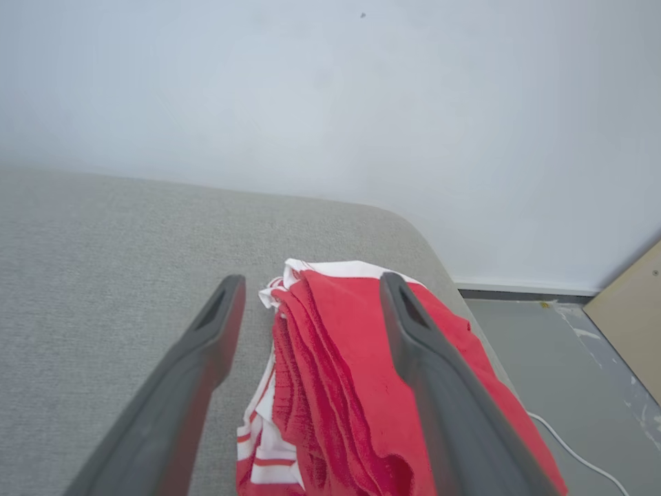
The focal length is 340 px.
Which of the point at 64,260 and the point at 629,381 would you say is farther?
the point at 629,381

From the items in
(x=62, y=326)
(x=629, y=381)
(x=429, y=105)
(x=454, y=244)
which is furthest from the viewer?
(x=629, y=381)

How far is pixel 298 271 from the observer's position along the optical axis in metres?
0.225

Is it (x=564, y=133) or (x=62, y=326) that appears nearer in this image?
(x=62, y=326)

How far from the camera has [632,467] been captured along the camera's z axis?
0.669 metres

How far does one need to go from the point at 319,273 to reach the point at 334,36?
38.4 centimetres

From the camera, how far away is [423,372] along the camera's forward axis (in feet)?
0.252

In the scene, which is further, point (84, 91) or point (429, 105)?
point (429, 105)

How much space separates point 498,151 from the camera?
2.019ft

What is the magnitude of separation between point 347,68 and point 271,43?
0.108 metres

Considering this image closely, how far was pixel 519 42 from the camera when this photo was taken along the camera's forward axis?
19.78 inches

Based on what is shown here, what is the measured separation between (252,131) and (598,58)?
1.785 feet

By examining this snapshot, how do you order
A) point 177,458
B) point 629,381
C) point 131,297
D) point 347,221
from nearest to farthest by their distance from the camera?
point 177,458 < point 131,297 < point 347,221 < point 629,381

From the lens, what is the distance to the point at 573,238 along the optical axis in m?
0.790

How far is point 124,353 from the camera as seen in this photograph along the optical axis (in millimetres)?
223

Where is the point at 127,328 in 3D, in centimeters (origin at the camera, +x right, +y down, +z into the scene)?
(-14.7, 5.8, 23.6)

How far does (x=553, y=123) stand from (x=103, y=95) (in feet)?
2.315

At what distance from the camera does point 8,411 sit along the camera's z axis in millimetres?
179

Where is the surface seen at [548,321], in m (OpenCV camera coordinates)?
(0.635, 0.213, 0.973)

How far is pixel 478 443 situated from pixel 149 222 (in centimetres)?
34.2

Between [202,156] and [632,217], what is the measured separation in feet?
3.038

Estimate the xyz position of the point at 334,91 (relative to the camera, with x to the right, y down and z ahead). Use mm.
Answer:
(5, -230, 514)

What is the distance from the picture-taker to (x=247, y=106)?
50.8cm
